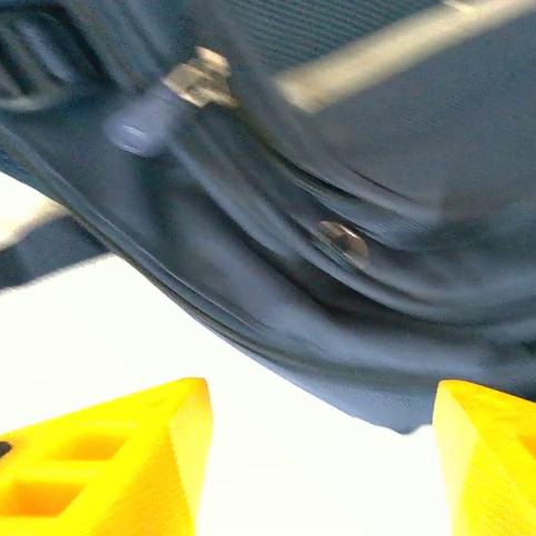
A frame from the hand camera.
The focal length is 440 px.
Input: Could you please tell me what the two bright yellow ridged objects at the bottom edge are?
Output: The gripper's fingers
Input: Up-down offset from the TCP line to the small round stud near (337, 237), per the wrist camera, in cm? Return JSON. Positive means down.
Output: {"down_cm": -0.9}
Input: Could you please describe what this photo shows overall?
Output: A dark blue fabric item, which looks like a bag or backpack, lies on a bright white surface and is somewhat blurred. It has a zipper pull, a strap and folded cloth. Two yellow gripper fingers reach in from the bottom corners.
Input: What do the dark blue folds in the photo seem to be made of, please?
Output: They seem to be made of woven fabric.
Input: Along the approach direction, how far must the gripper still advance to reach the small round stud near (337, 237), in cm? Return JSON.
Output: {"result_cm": 6.4}
